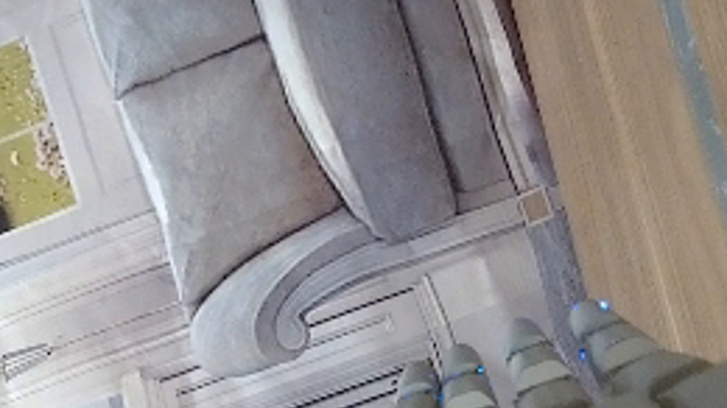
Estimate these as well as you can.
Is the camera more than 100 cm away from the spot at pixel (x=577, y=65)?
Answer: No.
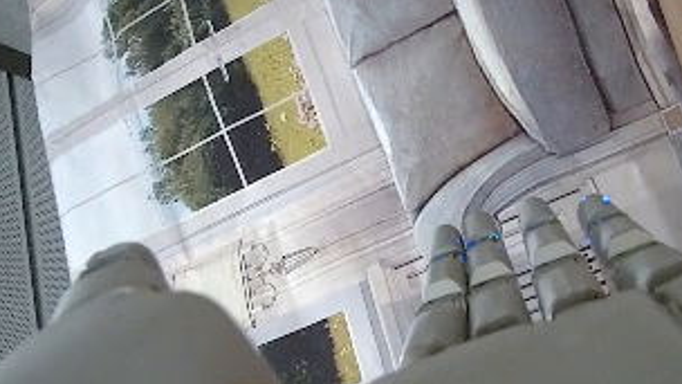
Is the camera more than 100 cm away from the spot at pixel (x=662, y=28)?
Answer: No.
